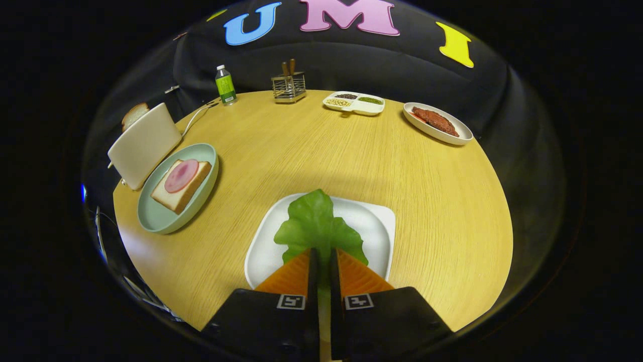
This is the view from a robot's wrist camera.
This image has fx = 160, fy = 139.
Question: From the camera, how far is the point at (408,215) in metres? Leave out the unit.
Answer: 0.183

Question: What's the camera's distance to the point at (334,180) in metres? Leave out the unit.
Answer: 0.223

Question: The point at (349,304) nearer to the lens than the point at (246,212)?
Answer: Yes.

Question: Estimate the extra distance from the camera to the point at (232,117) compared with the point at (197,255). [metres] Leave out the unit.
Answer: 0.260

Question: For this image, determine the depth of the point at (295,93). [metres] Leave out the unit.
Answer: 0.414

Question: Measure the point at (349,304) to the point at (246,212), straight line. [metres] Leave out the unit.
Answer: 0.171

